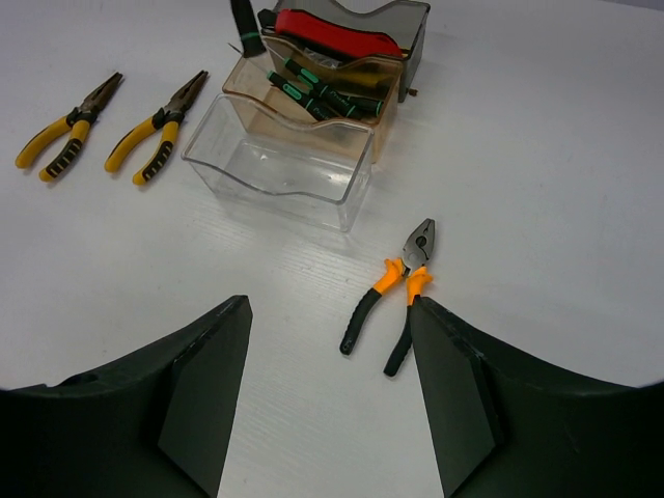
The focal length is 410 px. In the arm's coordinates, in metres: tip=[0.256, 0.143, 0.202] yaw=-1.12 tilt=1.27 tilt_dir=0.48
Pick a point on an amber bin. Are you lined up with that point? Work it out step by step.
Amber bin: pixel (369, 77)
Where the gripper would land if lowered straight down: (359, 373)
Offset right in the picture ≈ 0.022 m
Offset up in the picture ≈ 0.289 m
Picture right, in the arm's axes = (cos(yaw), sin(yaw)) = (cos(-1.12), sin(-1.12)) = (0.436, -0.900)
Picture up, in the arm's axes = (-sin(yaw), cos(yaw)) = (0.900, 0.436)
Move = offset right × picture right + offset up × picture up = 0.022 × (0.436, -0.900) + 0.289 × (0.900, 0.436) = (0.270, 0.106) m
Target = tip + move = (0.256, 0.143) + (0.270, 0.106) = (0.526, 0.249) m
Distance to move = √(0.270² + 0.106²) = 0.290 m
Lined up (within 0.02 m)? 0.290 ≥ 0.02, so no
